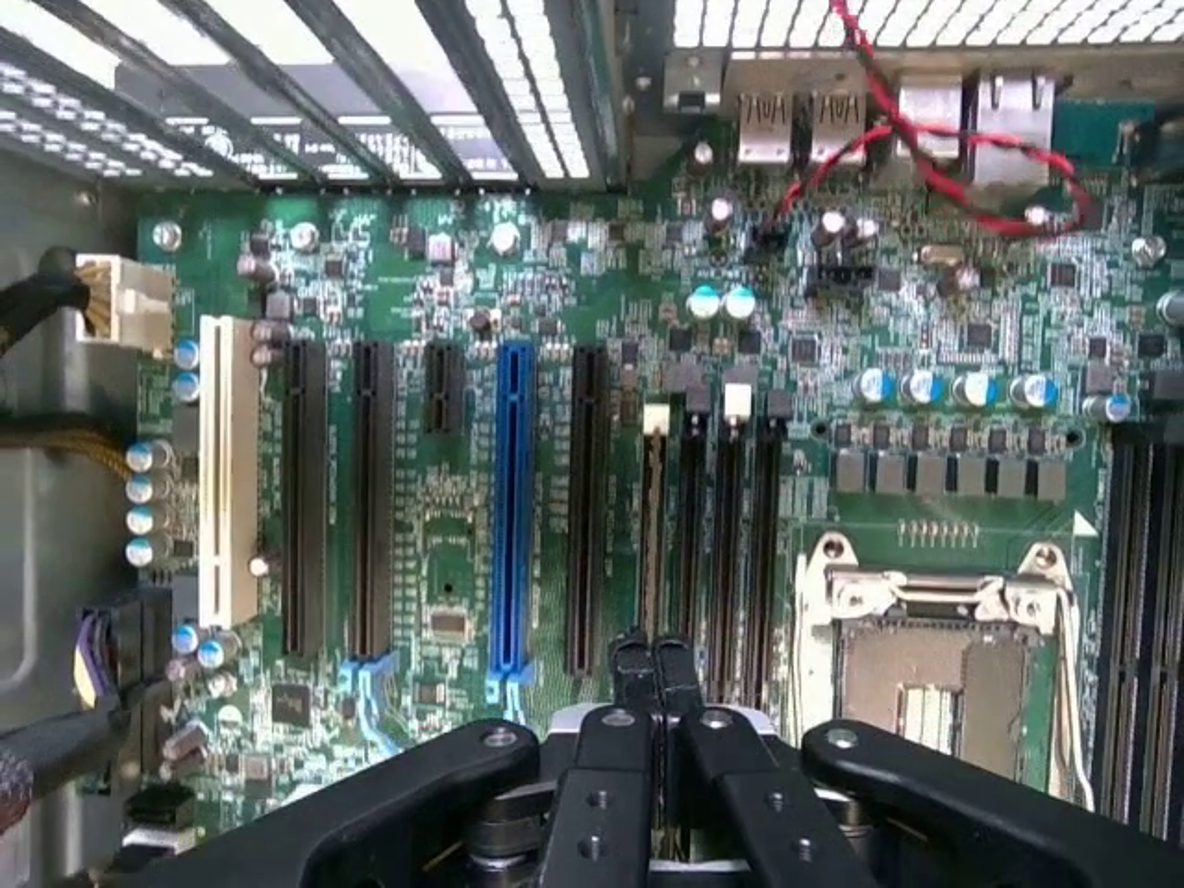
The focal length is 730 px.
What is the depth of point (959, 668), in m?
0.196
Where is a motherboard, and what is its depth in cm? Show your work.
Position in the image: (470, 435)
Edge pixels: (131, 488), (1112, 448)
Size in the image = √((1112 − 131)² + (488 − 448)²) = 982 px
Physical size ≈ 27.1 cm
Depth = focal length × physical size / size in the image = 730 × 27.1 / 982 = 20.1 cm
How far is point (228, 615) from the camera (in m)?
0.199
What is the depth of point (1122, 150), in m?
0.186
